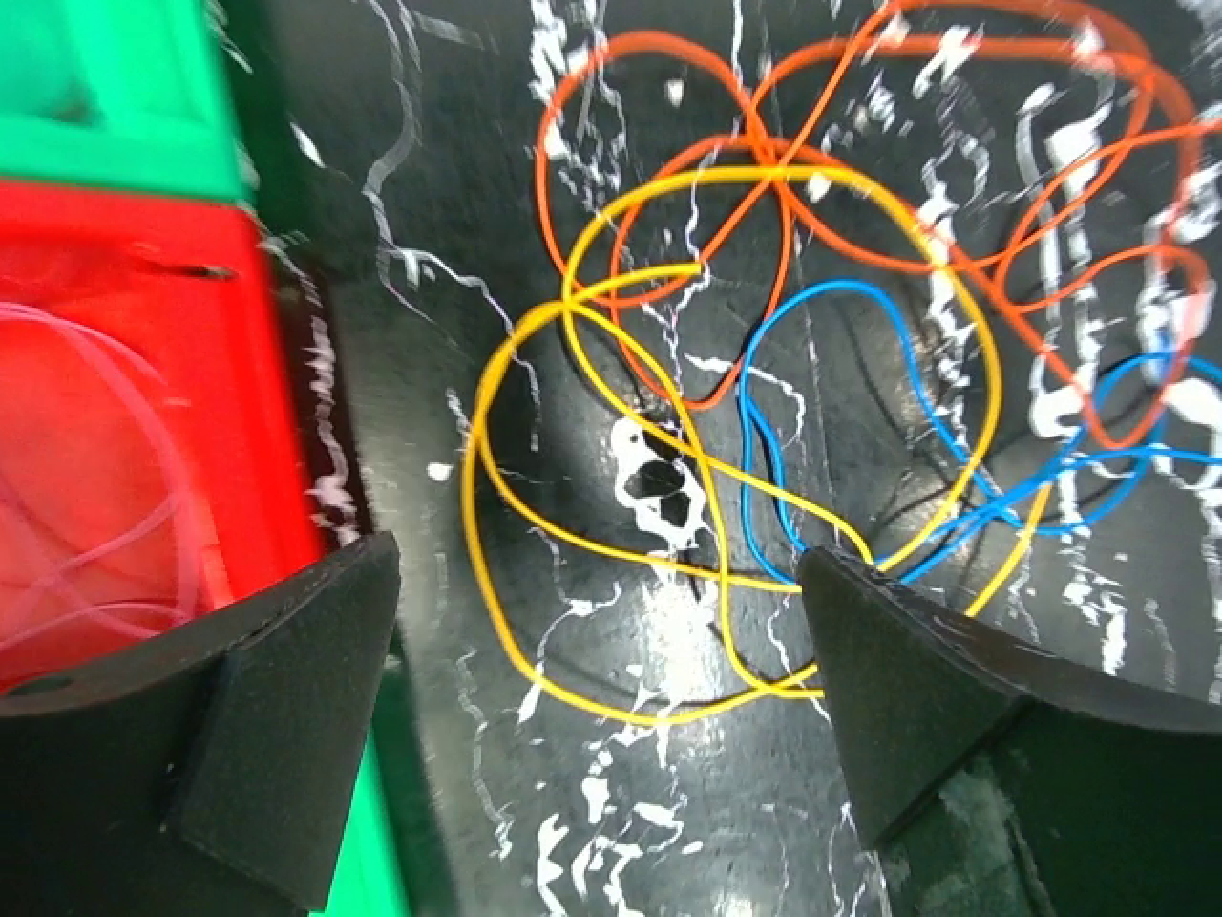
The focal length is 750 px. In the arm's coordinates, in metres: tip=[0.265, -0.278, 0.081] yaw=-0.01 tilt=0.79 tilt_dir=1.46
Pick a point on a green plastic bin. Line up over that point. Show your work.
Green plastic bin: at (111, 86)
Spot straight below the gripper: (580, 512)
Offset right in the picture ≈ -0.102 m
Offset up in the picture ≈ 0.096 m
Picture right, in the arm's axes = (cos(yaw), sin(yaw)) = (cos(-0.01), sin(-0.01)) = (1.000, -0.010)
Picture up, in the arm's axes = (-sin(yaw), cos(yaw)) = (0.010, 1.000)
Move = offset right × picture right + offset up × picture up = -0.102 × (1.000, -0.010) + 0.096 × (0.010, 1.000) = (-0.101, 0.097) m
New position = tip + move = (0.265, -0.278) + (-0.101, 0.097) = (0.164, -0.181) m
Distance to move = √((-0.101)² + 0.097²) = 0.140 m
Already lined up (within 0.02 m)? 0.140 ≥ 0.02, so no
